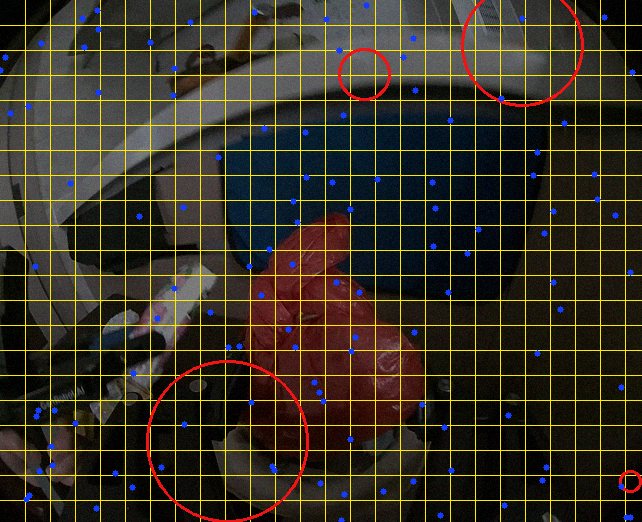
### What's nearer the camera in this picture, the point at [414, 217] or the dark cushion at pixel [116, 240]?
the point at [414, 217]

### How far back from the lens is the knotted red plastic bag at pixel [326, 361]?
74 mm

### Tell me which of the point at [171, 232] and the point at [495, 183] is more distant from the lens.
the point at [171, 232]

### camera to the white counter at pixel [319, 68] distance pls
174 mm

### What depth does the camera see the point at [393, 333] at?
76 mm

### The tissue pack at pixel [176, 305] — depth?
173 mm

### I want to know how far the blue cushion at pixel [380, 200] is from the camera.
246 mm

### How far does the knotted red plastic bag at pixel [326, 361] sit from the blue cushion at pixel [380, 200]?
209 mm

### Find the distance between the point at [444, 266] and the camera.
259 mm

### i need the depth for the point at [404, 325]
322 mm

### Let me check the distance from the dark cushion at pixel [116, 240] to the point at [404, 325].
587 mm

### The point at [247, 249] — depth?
324 mm

